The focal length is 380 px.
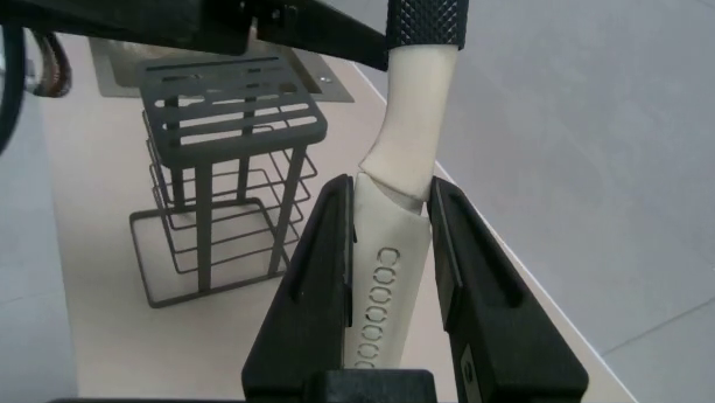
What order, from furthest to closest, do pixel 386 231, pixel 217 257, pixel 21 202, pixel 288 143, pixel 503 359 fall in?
pixel 21 202
pixel 217 257
pixel 288 143
pixel 386 231
pixel 503 359

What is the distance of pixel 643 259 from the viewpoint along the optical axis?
0.432 m

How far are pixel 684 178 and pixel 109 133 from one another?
25.96 inches

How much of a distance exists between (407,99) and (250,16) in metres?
0.097

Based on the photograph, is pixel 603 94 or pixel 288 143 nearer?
pixel 288 143

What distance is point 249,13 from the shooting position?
0.157m

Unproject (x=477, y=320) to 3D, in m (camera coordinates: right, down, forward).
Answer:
(0.023, 0.023, 0.072)

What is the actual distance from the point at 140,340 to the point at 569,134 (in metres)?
0.519

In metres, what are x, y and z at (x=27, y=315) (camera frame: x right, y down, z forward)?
(-0.902, 0.313, 1.050)

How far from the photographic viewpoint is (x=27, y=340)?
1.009 meters

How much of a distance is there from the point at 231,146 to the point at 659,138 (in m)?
0.436

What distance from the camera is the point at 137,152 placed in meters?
0.471

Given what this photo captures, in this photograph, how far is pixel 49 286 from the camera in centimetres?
111.3

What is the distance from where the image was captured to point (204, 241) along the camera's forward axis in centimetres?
32.0

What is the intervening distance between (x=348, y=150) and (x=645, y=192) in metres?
0.406

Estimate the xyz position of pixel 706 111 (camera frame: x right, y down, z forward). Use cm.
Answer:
(34.5, -8.9, 37.0)

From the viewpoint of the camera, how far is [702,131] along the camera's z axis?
0.374m

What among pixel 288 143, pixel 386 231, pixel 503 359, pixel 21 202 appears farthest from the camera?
pixel 21 202

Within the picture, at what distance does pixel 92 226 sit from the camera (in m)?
0.384

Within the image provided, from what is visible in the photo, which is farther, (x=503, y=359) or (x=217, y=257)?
(x=217, y=257)

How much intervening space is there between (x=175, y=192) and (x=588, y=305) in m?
0.523

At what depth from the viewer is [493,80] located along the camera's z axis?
55.1cm

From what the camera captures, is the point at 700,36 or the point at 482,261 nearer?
the point at 482,261
